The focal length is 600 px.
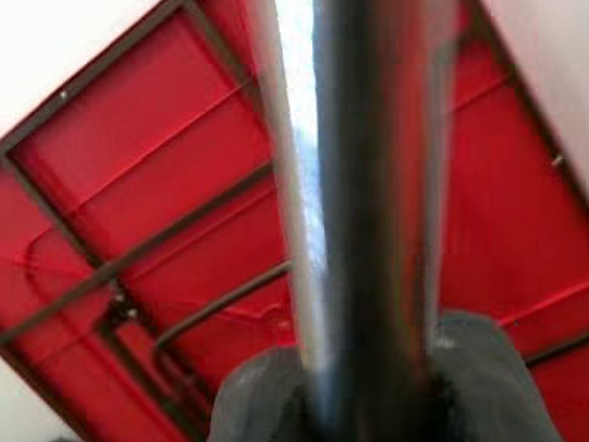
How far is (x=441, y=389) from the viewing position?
0.074 metres

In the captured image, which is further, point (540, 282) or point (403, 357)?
point (540, 282)

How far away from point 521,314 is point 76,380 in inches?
26.58

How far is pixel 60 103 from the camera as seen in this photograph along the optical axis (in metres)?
0.776

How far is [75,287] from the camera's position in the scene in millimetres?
882

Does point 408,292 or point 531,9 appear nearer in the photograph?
point 408,292

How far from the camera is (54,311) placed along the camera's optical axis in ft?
2.980

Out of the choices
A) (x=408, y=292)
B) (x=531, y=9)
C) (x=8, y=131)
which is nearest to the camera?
(x=408, y=292)

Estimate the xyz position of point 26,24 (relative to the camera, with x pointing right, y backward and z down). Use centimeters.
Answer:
(-34.3, -77.8, -25.1)

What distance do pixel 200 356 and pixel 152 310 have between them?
9.7 centimetres

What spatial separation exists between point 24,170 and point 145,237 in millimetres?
185

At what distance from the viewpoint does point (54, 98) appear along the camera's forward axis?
77.8cm

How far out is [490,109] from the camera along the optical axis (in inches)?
26.96

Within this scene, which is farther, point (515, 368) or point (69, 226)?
point (69, 226)

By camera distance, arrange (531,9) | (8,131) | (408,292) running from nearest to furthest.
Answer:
(408,292) < (531,9) < (8,131)

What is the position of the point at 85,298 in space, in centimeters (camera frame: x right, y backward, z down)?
(-30.4, -88.5, 11.3)

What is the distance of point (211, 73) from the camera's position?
71.6 centimetres

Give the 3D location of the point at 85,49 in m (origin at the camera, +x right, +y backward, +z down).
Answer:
(-0.263, -0.768, -0.215)

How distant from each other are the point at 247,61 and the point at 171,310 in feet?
1.217

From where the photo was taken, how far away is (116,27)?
2.446ft

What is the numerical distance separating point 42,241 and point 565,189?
2.285 feet

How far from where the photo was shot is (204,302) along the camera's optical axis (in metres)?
0.851
